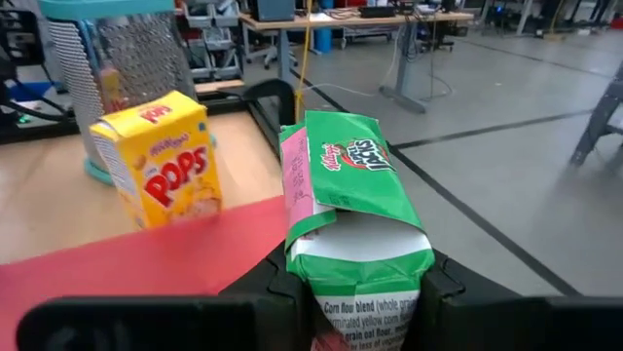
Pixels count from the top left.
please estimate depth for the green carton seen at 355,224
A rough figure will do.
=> Roughly 7 cm from the viewpoint.
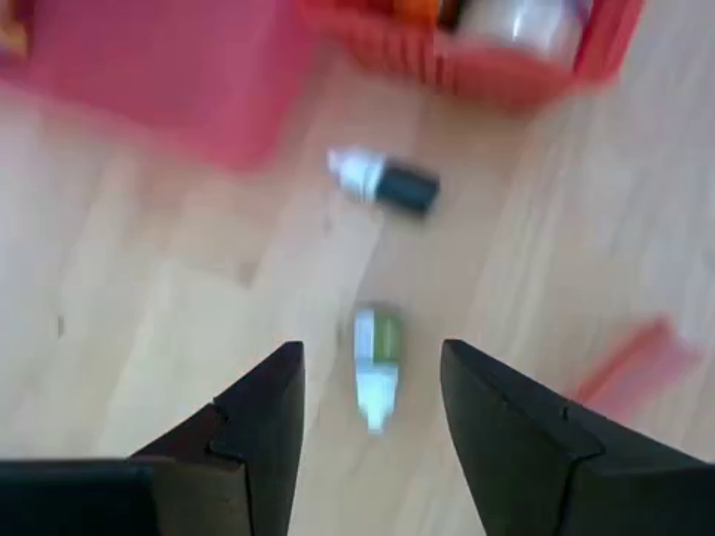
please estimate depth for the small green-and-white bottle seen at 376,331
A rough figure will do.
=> Roughly 20 cm from the viewpoint.
